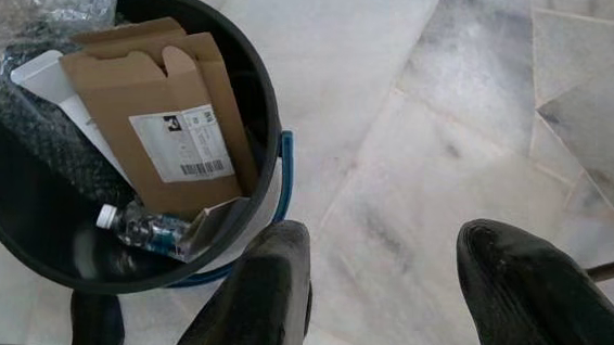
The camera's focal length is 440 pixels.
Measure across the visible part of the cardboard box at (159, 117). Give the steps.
Physical size ≈ 13.8 cm
Edges: (106, 139), (230, 88)
Apparent size = sqrt((230 - 106)^2 + (139 - 88)^2) = 134 px
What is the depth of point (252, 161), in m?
0.505
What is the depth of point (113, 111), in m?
0.419
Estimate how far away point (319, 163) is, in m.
0.652
